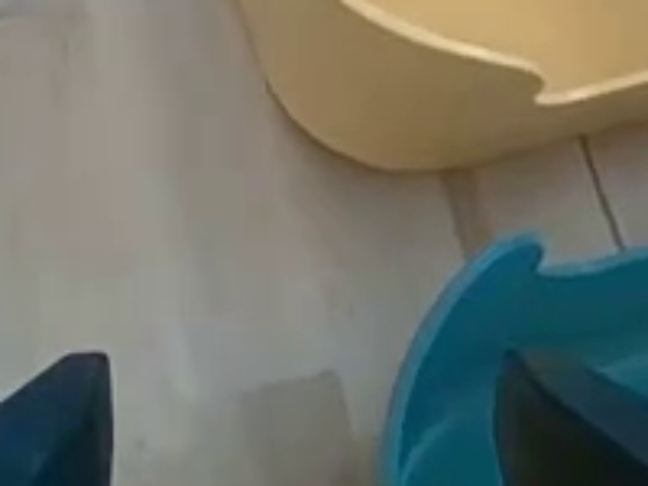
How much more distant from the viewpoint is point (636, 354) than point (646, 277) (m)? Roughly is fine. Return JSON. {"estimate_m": 0.05}
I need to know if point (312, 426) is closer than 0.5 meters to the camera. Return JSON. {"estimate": true}
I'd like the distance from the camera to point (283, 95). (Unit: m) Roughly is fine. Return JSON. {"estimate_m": 0.29}
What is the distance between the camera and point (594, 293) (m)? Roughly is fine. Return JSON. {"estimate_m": 0.24}
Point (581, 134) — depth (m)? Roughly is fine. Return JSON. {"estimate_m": 0.31}
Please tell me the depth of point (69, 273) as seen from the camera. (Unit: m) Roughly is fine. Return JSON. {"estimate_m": 0.28}
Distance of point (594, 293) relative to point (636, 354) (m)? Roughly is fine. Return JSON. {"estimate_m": 0.06}
